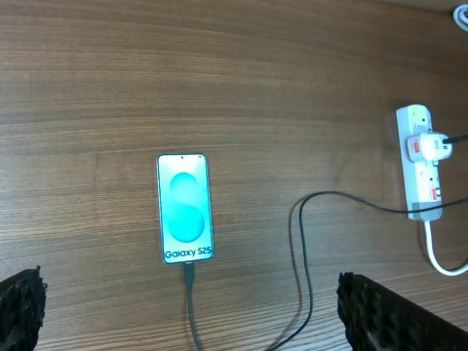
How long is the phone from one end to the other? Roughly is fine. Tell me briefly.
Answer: In the real world, the longest dimension of the phone is about 0.14 m.
